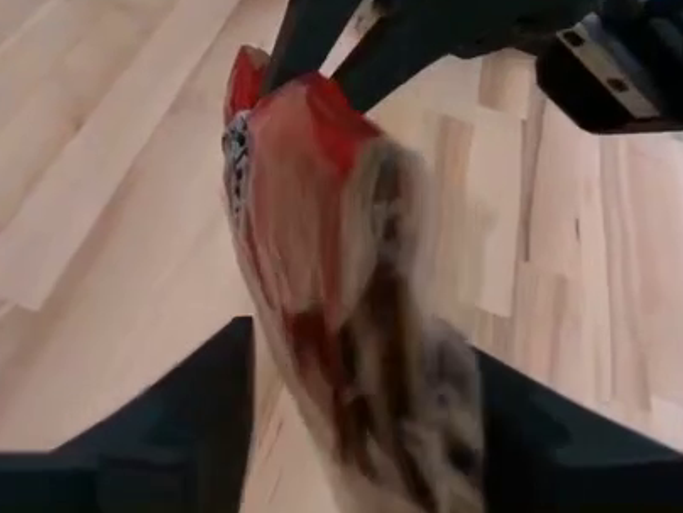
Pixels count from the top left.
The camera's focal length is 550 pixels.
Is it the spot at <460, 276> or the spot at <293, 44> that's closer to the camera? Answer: spot at <293, 44>
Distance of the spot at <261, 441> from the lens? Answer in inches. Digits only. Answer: 11.5
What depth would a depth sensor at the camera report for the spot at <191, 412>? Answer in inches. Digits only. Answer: 2.6
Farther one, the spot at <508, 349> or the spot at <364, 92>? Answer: spot at <508, 349>
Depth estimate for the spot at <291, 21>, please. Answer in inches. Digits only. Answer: 5.5
